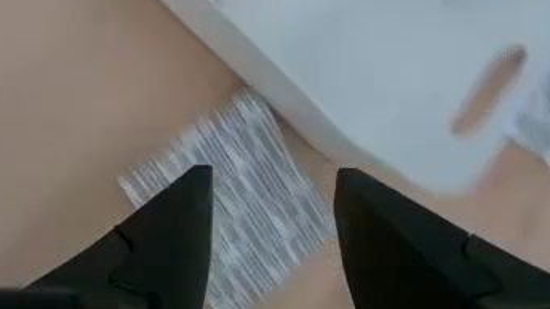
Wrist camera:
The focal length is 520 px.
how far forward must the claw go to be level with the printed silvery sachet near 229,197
Approximately 13.3 cm.
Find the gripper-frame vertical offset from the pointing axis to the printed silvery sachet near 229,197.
8.1 cm down.
